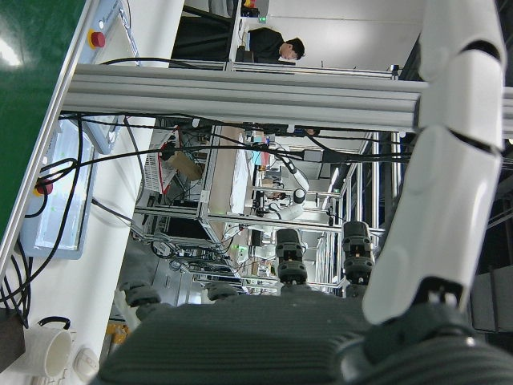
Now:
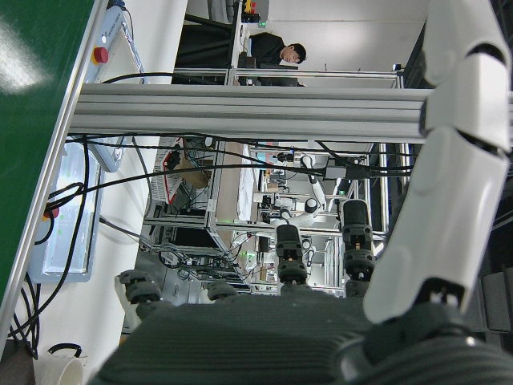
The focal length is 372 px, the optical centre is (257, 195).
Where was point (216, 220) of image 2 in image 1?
[208, 211]
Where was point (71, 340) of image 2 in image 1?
[61, 313]
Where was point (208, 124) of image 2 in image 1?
[196, 106]
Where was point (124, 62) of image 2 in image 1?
[121, 48]
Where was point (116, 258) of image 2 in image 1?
[107, 240]
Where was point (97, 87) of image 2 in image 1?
[92, 67]
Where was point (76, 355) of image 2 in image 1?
[65, 328]
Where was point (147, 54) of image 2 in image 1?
[144, 42]
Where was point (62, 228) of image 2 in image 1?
[55, 206]
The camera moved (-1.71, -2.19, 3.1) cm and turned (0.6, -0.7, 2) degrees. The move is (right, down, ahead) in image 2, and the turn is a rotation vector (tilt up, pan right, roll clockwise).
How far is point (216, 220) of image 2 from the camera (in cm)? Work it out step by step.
In image 1: (208, 211)
Lens distortion: small
With the camera's turn undone = (208, 211) rotated by (-0.6, 0.7, -2) degrees = (213, 216)
Parallax in y = 216 - 220 = -4 px, too small to triangulate
Estimated depth: about 222.9 cm
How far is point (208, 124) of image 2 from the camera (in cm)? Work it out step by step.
In image 1: (196, 106)
Lens distortion: small
With the camera's turn undone = (196, 106) rotated by (-0.6, 0.7, -2) degrees = (198, 112)
Parallax in y = 112 - 124 = -12 px
Pixels from centre = 112 - 195 = -83 px
Depth = (focal length * move down - pixels from centre * move ahead) / parallax = (372 * (-2.19) - (-83) * 3.1) / (-12) = (-814.68 - (-257.3)) / (-12) = -557.38 / (-12) = 46.4 cm
